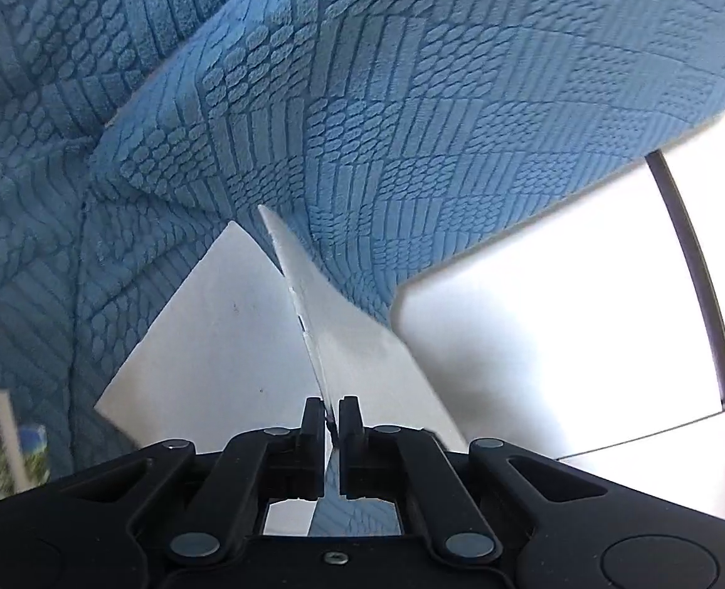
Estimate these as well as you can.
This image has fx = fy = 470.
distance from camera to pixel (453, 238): 45.4 cm
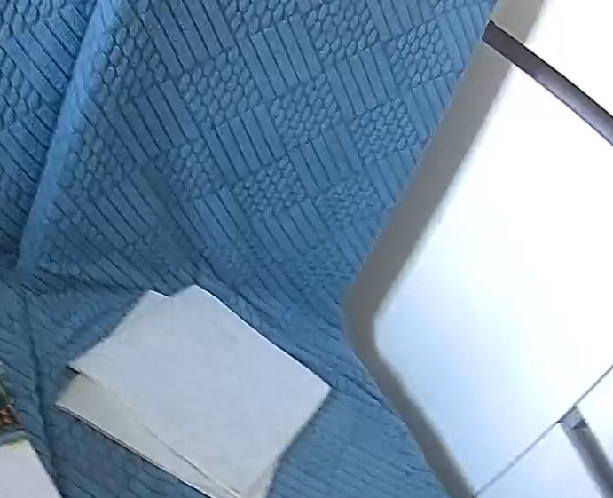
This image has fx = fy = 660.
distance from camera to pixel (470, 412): 69.4 cm
